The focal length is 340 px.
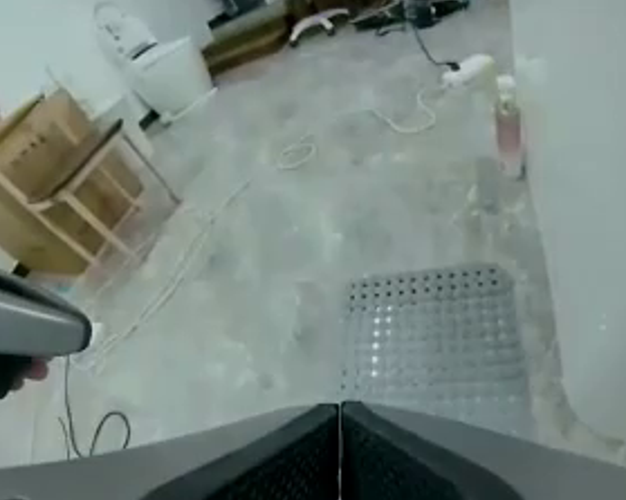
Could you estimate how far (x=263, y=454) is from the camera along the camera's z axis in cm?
7.8

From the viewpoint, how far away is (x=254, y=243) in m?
1.055

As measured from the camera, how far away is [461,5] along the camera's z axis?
1.689 metres

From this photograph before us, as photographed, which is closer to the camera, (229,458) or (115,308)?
(229,458)

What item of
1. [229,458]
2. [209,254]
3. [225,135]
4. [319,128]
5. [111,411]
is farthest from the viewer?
[225,135]

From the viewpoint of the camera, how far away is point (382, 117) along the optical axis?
1.215 meters

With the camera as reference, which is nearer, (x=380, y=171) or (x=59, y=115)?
(x=380, y=171)

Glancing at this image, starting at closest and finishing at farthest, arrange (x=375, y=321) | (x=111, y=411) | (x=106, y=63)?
(x=375, y=321), (x=111, y=411), (x=106, y=63)

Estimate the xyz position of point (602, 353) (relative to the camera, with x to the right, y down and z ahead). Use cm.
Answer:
(33.1, 12.5, 30.8)

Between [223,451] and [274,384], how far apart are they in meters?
0.685

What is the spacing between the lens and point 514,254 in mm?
656

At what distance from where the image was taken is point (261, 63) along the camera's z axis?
2431 millimetres

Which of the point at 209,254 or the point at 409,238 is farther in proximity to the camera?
the point at 209,254

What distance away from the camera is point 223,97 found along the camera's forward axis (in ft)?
7.406

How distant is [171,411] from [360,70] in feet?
5.465

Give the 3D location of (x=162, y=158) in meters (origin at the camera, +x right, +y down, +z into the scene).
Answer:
(-0.926, -0.553, 1.974)

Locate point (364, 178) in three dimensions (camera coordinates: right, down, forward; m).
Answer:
(0.158, -0.223, 1.028)

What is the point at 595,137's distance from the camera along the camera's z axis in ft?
0.885

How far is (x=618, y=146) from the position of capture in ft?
0.737

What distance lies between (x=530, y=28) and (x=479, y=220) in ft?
1.447

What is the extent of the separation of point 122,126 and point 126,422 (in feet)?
3.349

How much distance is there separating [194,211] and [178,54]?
1.631 metres

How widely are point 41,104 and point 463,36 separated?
2022 millimetres
